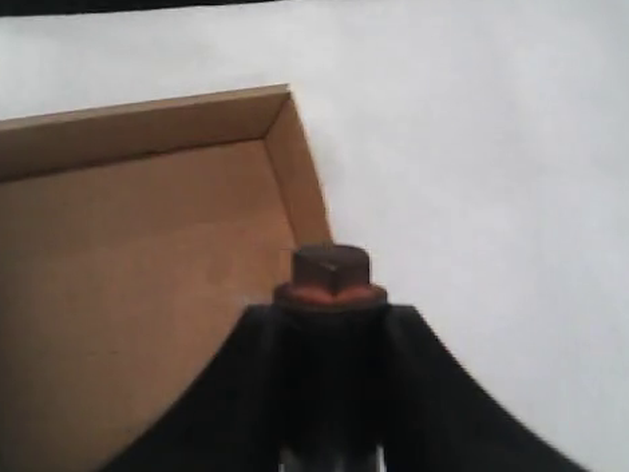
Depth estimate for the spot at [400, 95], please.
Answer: ~37.0 cm.
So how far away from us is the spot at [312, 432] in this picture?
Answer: ~10.9 cm.
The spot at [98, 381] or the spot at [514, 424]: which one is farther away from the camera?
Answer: The spot at [98, 381].
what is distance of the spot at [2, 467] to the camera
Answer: ~26.0 cm.
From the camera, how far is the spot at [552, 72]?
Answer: ~41.3 cm.
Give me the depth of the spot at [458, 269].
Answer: ~35.3 cm.
